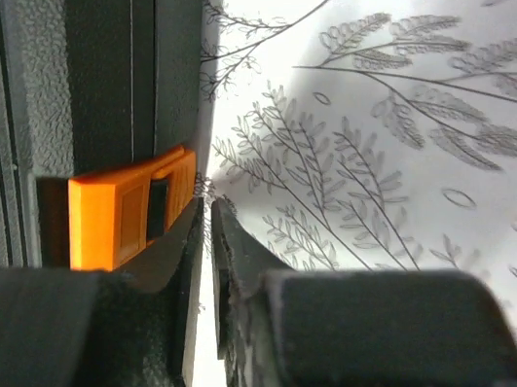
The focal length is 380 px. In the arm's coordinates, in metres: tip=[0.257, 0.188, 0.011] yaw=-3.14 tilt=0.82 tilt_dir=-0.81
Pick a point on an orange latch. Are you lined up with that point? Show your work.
Orange latch: at (109, 203)
Going straight down, the gripper lands at: (207, 206)
Offset right in the image ≈ 0.001 m
Offset up in the image ≈ 0.018 m
Image right, in the arm's axes = (cos(yaw), sin(yaw)) = (cos(-3.14), sin(-3.14)) = (-1.000, -0.002)
Image up, in the arm's axes = (-sin(yaw), cos(yaw)) = (0.002, -1.000)
Move = offset right × image right + offset up × image up = 0.001 × (-1.000, -0.002) + 0.018 × (0.002, -1.000) = (-0.001, -0.018) m
Goal = tip + move = (0.257, 0.188) + (-0.001, -0.018) = (0.256, 0.170) m
Length of the move = √((-0.001)² + (-0.018)²) = 0.018 m
Lined up (within 0.02 m)? 0.018 < 0.02, so yes
